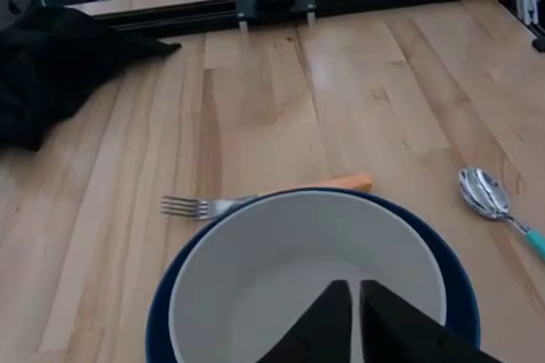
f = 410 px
Is the blue plate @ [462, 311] still farther away than 9.1in along the line the tool tip is pointing?
No

Tool tip moves 20in along its heading. Still short of the teal-handled spoon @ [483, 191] afterwards?
No

Seen from my wrist camera, is the blue plate above or below my line, and how far? Measure in inches. Reply in plain English.
The vertical component of the blue plate's offset from the gripper axis, in the wrist image, is 2.6in down.

In the direction the gripper is pointing, how far off is the fork? Measure in inches. Reply in plain English.
Along where the gripper points, the separation between its tips and the fork is 10.9in.

For alignment with the blue plate, is a left correction of the hand required?
No

Sideways distance, fingertips to the fork? Measure in inches. Reply in plain English.
The sideways correction needed to align the end effector with the fork is 5.0in left.

